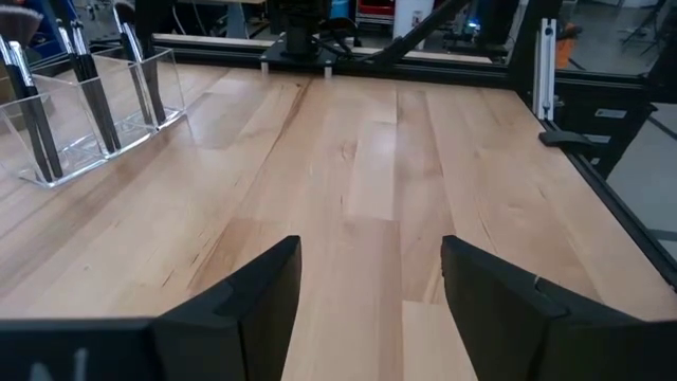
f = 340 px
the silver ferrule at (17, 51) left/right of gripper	Left
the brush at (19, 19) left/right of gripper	Left
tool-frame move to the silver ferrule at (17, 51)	Left 29.5 cm; up 7.1 cm; forward 22.5 cm
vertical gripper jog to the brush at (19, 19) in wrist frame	Up 9.7 cm
